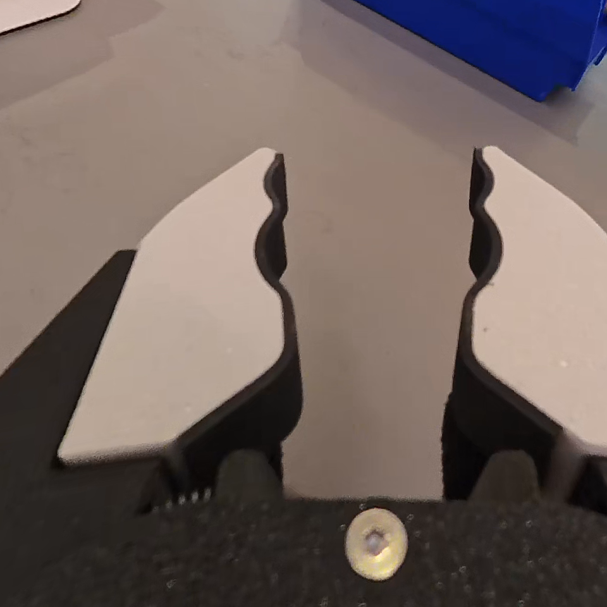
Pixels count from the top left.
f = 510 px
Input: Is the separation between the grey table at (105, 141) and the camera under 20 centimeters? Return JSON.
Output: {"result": false}
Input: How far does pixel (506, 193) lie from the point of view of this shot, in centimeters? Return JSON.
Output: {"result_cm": 9.9}
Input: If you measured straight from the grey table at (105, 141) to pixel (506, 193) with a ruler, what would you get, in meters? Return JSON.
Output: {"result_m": 0.268}
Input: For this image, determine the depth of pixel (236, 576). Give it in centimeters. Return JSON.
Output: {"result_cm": 5.5}
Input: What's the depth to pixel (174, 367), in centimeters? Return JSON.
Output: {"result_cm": 7.8}
